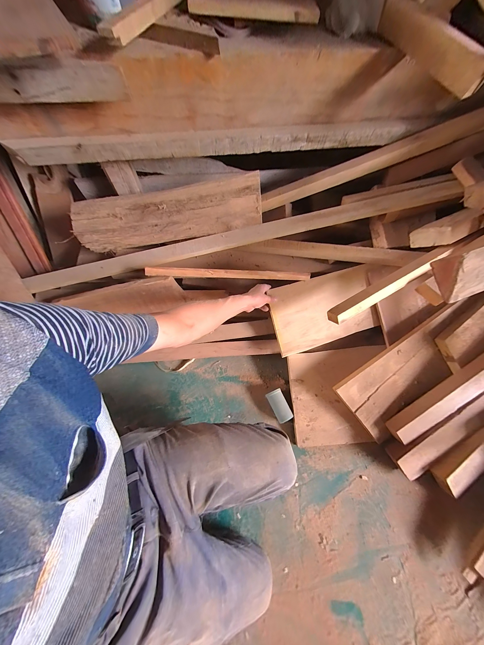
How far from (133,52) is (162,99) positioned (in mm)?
75

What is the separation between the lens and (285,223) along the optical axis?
66.7 centimetres

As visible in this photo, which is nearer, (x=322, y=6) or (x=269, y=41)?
(x=269, y=41)

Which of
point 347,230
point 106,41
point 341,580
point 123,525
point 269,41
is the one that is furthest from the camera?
point 347,230

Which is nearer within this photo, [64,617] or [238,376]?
[64,617]

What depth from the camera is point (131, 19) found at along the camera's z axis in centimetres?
39.2

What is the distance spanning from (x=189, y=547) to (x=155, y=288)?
617mm

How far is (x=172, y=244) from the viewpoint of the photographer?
27.11 inches

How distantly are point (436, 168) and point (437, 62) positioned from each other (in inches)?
13.11

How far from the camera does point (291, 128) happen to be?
1.824 feet

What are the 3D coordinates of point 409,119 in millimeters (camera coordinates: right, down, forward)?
(493, -596, 609)

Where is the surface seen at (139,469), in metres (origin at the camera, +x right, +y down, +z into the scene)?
(-0.202, 0.289, 0.409)

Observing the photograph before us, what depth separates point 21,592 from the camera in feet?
0.614

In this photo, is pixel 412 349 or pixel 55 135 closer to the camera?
pixel 55 135

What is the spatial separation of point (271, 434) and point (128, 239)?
71.2 centimetres

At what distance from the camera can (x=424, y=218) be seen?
71.8cm

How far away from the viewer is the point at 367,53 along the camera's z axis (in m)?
0.475

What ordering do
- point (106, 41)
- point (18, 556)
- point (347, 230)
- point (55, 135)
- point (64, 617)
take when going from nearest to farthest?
point (18, 556), point (64, 617), point (106, 41), point (55, 135), point (347, 230)

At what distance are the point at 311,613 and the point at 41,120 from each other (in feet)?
4.580

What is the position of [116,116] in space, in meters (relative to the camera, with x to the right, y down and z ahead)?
(-0.287, -0.471, 0.475)

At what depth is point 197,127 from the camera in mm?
519

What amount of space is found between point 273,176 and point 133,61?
474 millimetres

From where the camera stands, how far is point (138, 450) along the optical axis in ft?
1.373
